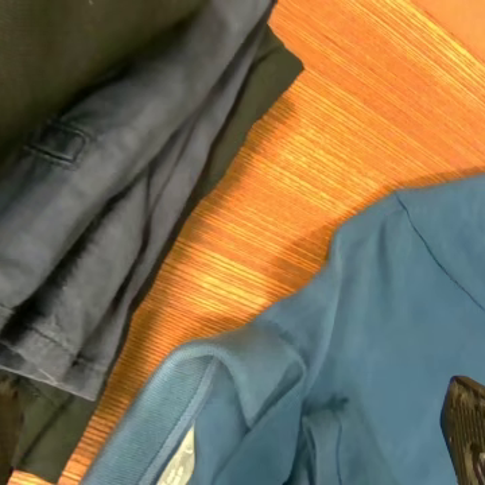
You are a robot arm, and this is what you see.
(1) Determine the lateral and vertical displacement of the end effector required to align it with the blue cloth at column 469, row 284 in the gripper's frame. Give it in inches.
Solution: 6.7 inches right and 3.7 inches down.
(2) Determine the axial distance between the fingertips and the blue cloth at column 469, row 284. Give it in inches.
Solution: 7.8 inches.
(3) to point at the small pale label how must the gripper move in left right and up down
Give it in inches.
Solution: 1.0 inches left and 5.3 inches down.
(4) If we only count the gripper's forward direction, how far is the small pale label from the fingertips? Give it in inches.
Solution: 3.5 inches.
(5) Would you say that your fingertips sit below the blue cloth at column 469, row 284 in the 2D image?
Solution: Yes.
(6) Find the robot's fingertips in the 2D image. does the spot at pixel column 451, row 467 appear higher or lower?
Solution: Lower.
